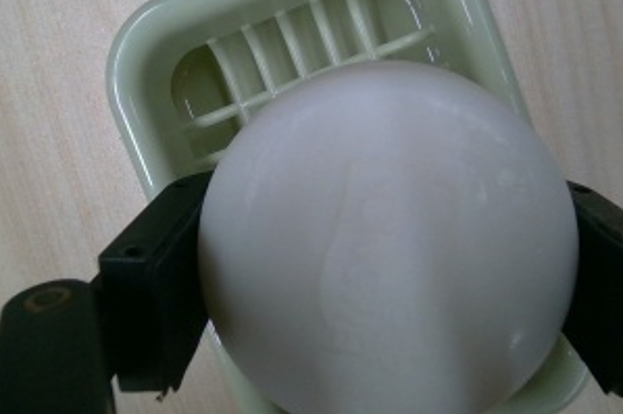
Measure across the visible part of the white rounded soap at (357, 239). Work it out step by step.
Real size ≈ 6.0 cm
Opposite edges: (201, 239), (576, 239)
Size in pixels = 576 − 201 = 375 px
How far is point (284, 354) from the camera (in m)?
0.07
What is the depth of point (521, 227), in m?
0.07
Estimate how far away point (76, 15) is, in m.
0.12
